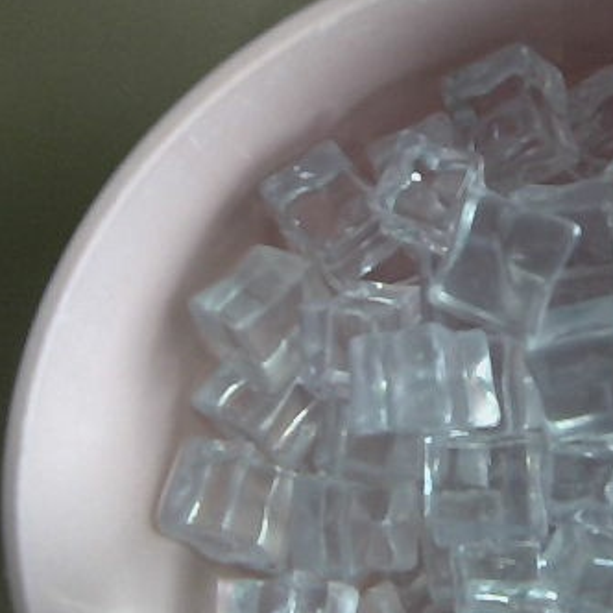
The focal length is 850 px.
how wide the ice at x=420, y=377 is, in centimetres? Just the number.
2.8

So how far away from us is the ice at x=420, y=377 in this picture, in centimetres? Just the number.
16.7

